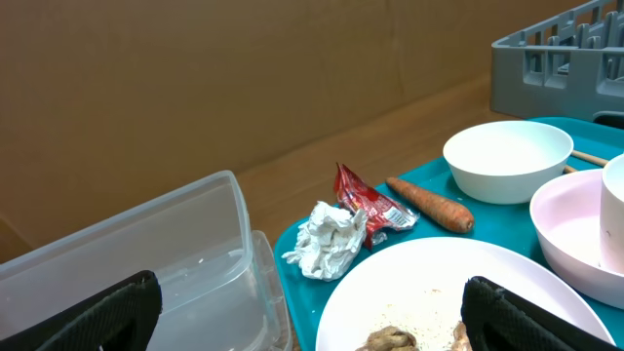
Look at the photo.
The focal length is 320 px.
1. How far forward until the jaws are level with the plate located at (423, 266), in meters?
0.15
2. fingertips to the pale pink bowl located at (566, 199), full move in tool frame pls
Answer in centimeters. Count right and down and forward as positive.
22, 6, 16
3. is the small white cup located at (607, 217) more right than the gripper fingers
yes
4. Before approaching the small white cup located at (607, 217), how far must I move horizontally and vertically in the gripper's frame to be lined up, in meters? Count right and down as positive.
0.19, 0.04
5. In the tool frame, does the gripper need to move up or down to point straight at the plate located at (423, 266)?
down
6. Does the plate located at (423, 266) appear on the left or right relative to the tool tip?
right
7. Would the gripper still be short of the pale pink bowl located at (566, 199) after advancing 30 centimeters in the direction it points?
no
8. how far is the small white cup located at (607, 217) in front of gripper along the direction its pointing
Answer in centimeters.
10
